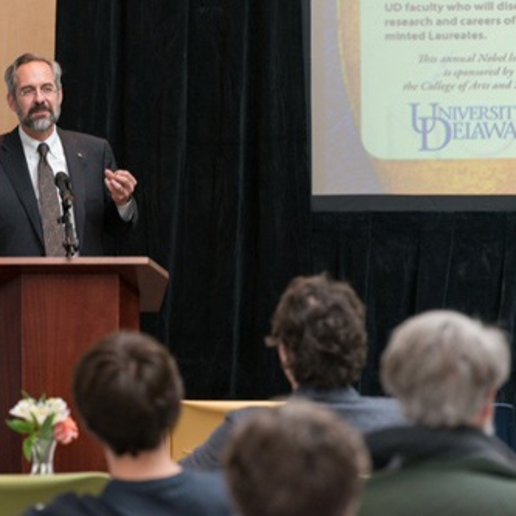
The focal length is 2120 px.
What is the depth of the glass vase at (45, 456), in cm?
514.2
